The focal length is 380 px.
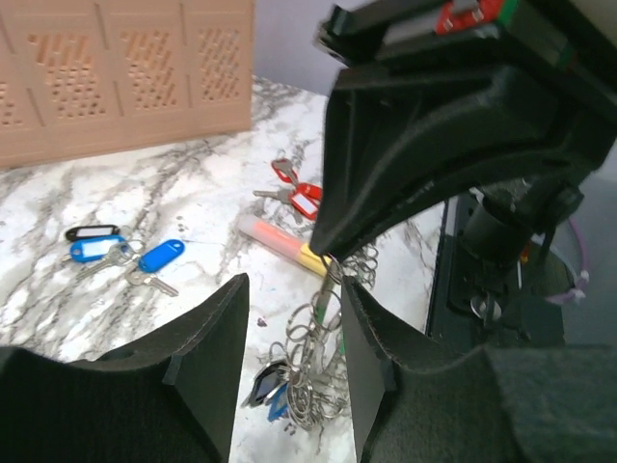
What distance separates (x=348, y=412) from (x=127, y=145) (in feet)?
1.308

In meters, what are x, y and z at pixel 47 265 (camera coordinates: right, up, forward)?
(-0.239, -0.027, 0.338)

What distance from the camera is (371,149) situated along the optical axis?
6.22 inches

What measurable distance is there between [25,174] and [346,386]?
41.1 cm

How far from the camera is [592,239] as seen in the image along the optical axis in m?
0.474

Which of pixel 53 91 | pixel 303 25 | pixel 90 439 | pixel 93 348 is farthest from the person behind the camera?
pixel 303 25

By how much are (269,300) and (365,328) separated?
0.263 metres

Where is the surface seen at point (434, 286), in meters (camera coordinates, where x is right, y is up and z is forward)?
(0.126, -0.052, 0.387)

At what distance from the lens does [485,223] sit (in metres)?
0.387

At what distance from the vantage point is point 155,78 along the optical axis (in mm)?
430

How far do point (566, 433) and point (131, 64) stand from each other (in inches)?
18.87

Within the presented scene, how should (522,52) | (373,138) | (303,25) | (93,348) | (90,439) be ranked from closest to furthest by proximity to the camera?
(90,439) < (522,52) < (373,138) < (93,348) < (303,25)

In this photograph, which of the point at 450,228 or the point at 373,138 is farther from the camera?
the point at 450,228

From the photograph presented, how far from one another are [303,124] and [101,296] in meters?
0.374

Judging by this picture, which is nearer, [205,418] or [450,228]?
[205,418]

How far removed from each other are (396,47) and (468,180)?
52mm

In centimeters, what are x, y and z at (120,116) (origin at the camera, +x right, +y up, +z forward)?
(-22.4, 14.0, 43.8)

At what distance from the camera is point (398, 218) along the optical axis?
0.159m

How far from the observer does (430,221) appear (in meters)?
0.459

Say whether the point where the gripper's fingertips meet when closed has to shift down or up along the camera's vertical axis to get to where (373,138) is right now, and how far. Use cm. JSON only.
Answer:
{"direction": "up", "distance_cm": 6.0}

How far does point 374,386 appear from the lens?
74 millimetres

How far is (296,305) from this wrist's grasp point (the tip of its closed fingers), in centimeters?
20.4

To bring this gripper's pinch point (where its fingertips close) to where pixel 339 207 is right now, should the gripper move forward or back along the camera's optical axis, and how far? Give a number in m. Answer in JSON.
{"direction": "forward", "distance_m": 0.023}

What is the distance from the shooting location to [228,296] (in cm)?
11.8

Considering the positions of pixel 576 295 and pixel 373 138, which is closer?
pixel 373 138

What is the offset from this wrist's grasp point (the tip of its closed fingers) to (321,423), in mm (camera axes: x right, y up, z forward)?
(14, -120, 129)

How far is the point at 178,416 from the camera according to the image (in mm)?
71
